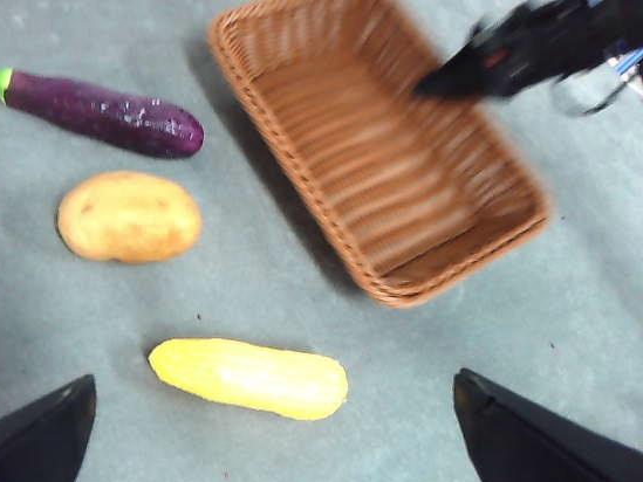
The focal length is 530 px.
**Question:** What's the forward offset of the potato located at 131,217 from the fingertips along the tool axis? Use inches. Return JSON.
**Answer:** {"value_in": 8.8}

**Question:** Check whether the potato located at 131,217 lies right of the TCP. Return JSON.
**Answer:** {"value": false}

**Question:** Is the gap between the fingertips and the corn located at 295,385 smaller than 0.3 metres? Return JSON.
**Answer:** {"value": true}

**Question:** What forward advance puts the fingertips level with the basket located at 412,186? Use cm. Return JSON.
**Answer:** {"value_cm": 40.5}

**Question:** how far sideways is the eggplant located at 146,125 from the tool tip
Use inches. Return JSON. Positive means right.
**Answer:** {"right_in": -3.9}

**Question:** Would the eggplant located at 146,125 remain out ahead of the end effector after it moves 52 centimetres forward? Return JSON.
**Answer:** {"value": false}

